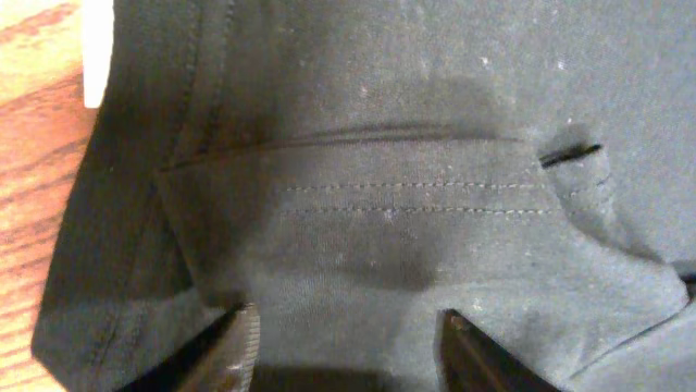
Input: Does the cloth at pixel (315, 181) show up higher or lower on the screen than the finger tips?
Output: higher
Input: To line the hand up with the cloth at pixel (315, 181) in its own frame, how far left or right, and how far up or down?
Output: left 0.3 inches / up 1.3 inches
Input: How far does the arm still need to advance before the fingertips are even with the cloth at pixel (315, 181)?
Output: 0.7 inches
